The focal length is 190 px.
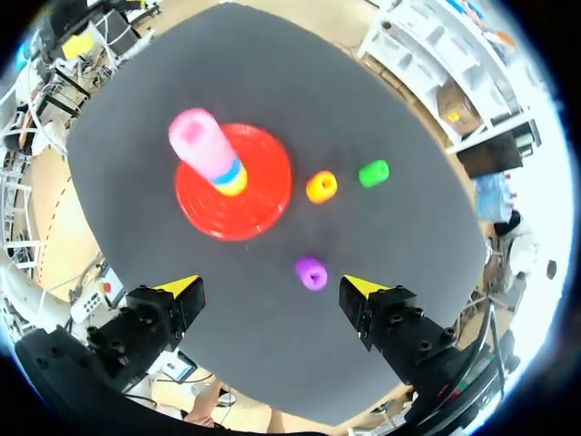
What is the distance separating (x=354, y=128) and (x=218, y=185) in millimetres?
244

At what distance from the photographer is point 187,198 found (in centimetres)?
24.9

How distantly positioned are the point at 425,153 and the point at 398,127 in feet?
0.27

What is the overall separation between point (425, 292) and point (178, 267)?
0.46 metres

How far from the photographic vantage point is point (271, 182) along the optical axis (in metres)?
0.26

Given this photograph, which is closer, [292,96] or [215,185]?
[215,185]

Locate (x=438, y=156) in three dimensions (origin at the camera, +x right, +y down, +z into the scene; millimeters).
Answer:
(348, -120, 296)

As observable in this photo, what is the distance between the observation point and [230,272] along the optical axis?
0.27 meters

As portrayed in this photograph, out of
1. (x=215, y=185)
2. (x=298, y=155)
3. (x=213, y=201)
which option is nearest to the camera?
(x=215, y=185)

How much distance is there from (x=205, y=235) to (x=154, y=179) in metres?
0.13

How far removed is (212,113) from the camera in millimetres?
281

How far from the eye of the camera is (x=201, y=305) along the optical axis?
0.10 meters

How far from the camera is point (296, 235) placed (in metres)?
0.28

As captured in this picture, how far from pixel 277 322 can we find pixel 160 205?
0.26 meters

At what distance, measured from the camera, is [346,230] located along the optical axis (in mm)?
280

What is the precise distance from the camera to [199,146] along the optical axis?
0.11 metres

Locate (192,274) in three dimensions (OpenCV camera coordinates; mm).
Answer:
(-133, 97, 266)

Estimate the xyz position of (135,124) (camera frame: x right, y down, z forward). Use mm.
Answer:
(-285, -174, 274)

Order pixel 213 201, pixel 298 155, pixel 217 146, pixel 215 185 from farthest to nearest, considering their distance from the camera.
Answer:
pixel 298 155 > pixel 213 201 > pixel 215 185 > pixel 217 146

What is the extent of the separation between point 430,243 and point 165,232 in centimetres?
47.9

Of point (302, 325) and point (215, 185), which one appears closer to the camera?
point (215, 185)

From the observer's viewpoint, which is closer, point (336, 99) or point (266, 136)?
point (266, 136)

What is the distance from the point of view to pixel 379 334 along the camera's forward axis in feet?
0.20
